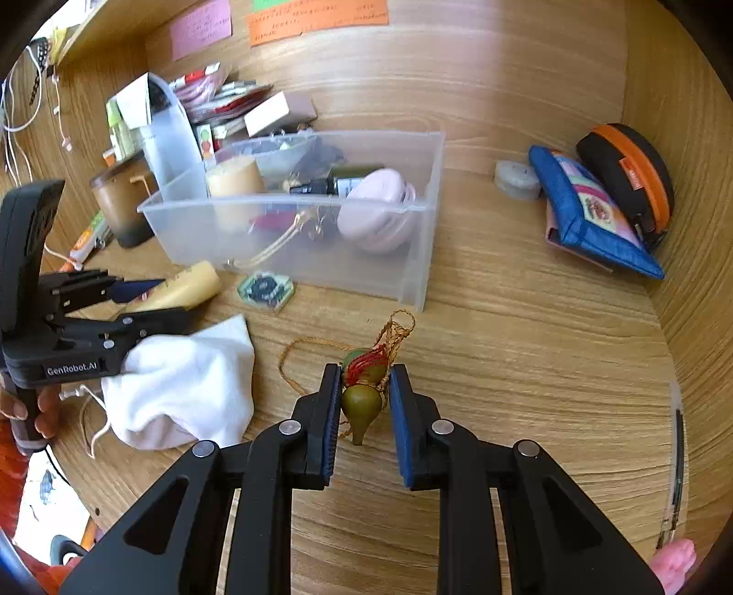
Find how much deeper the spot at pixel [456, 210] is than the spot at pixel [221, 209] in this image. (Unit: cm) Tell me briefly. Answer: 10.5 cm, approximately.
Estimate the camera's range to the spot at pixel [354, 478]. (Unit: cm) Tell me briefly. Answer: The depth is 11.7 cm.
Find the difference in distance from the camera, the spot at pixel [194, 103] versus the spot at pixel [582, 271]. (Unit: cm) Tell me briefly. Answer: Around 6.0 cm, I think.
